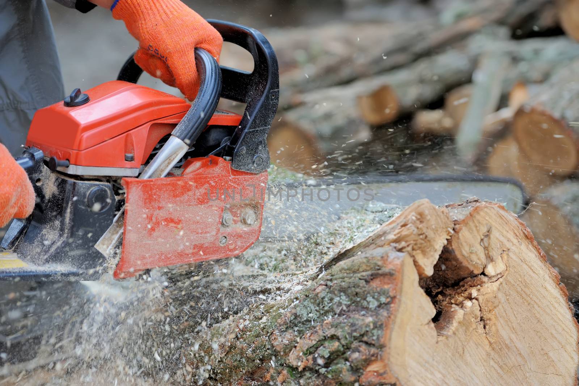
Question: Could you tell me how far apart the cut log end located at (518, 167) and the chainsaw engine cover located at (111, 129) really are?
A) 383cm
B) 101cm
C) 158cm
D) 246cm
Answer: B)

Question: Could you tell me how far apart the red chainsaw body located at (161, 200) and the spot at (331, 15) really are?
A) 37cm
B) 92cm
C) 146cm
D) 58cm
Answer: C)

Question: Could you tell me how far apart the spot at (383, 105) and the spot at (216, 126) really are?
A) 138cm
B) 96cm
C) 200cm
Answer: B)

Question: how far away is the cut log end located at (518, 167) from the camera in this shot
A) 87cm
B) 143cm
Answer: B)

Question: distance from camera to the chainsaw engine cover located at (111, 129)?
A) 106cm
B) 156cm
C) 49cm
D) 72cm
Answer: D)

